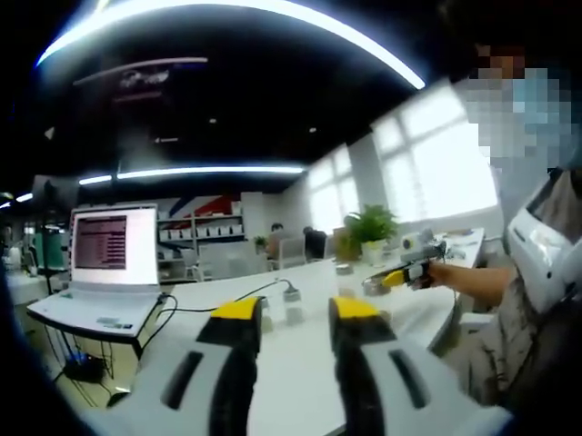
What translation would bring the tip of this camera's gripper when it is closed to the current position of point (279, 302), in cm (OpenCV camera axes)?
(-5.6, 26.2, 50.4)

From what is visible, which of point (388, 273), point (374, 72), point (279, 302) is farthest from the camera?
point (374, 72)

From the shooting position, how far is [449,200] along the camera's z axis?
185.6cm

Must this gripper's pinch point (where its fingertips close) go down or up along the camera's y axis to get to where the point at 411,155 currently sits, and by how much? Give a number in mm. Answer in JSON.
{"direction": "up", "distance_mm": 921}

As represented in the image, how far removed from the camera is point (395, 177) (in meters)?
2.622

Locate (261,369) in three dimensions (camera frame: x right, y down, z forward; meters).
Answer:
(-0.061, 0.272, 0.251)

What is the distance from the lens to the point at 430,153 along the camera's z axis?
203.2 cm

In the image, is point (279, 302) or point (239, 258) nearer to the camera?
point (279, 302)

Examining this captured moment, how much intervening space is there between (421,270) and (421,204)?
2.483m

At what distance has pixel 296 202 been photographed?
17.900ft

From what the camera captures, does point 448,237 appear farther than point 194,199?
No

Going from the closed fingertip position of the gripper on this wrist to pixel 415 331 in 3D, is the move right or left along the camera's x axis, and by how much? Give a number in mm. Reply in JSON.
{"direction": "right", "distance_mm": 241}

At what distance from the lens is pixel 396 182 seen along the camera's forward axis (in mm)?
2606

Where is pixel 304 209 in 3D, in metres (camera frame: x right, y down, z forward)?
(0.219, -0.164, 5.175)

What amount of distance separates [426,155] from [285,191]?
14.435 ft

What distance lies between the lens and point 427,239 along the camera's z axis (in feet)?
1.154

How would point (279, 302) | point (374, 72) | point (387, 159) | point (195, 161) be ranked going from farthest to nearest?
point (195, 161)
point (387, 159)
point (374, 72)
point (279, 302)

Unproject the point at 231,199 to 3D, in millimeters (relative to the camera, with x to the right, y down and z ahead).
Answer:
(-1908, -473, 5386)

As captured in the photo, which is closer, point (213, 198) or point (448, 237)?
point (448, 237)

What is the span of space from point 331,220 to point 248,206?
2596mm

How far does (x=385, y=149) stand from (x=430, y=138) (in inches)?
33.41

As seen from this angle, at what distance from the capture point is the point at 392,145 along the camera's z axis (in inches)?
102.00

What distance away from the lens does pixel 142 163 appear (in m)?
2.959

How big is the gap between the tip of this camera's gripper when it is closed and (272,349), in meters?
0.306

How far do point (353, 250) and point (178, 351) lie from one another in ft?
3.797

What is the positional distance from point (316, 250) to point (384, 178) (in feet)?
5.498

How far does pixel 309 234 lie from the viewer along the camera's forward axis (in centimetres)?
340.2
